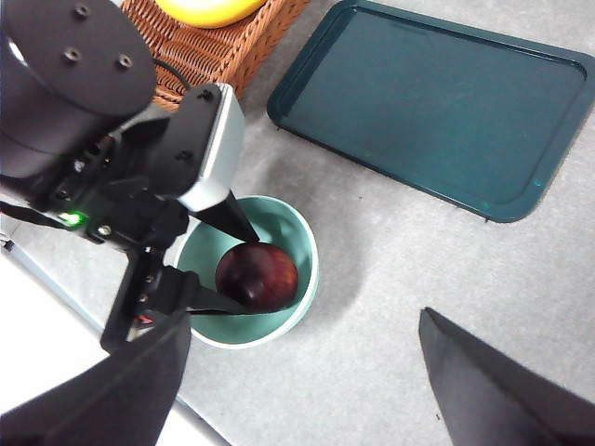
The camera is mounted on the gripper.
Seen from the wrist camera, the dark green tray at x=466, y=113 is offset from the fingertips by six inches to the right.
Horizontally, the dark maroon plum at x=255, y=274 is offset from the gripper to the left.
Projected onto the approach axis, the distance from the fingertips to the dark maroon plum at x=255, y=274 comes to seven inches.
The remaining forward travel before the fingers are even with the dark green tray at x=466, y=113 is eleven inches.
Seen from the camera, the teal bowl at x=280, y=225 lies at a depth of fourteen inches.
